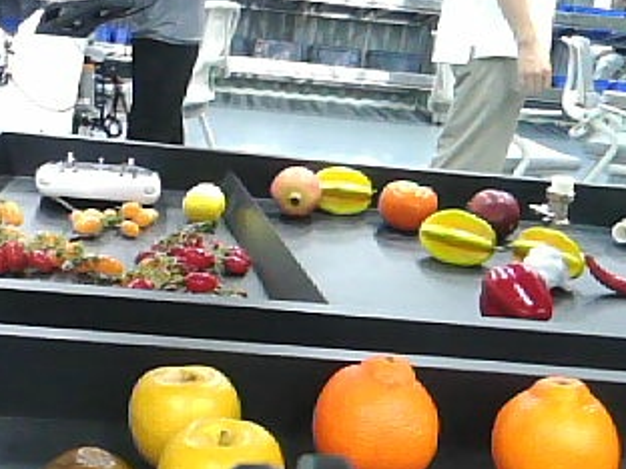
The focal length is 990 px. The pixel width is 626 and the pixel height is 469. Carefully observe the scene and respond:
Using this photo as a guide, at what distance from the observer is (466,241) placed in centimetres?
134.3

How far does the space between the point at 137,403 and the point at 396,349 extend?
288 millimetres

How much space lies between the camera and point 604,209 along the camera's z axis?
165.5 centimetres

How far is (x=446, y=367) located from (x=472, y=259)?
554 millimetres

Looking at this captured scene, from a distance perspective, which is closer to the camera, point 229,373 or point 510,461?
point 510,461

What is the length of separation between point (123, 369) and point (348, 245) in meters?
0.65

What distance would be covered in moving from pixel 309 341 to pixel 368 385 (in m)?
0.19

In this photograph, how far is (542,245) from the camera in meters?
1.29

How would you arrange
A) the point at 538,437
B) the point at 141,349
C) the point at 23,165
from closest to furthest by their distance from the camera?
the point at 538,437
the point at 141,349
the point at 23,165

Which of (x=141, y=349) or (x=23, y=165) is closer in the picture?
(x=141, y=349)

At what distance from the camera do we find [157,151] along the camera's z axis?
1.59 metres

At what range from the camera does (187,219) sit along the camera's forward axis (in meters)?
1.44

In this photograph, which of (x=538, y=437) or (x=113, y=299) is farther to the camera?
(x=113, y=299)

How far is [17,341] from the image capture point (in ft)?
2.57

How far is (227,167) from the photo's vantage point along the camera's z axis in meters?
1.59

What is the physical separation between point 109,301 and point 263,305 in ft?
0.46

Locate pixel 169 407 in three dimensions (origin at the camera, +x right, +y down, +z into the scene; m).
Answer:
(-0.104, 0.125, 0.712)

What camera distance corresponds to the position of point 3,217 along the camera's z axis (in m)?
1.27

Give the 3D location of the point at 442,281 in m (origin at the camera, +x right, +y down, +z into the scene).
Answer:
(0.163, 0.060, 1.286)

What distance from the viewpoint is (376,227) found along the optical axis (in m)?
1.52

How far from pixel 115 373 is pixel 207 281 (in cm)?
25.5

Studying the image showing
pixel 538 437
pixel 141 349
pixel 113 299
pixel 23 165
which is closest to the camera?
pixel 538 437

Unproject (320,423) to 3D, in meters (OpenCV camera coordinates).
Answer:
(0.004, 0.143, 0.752)
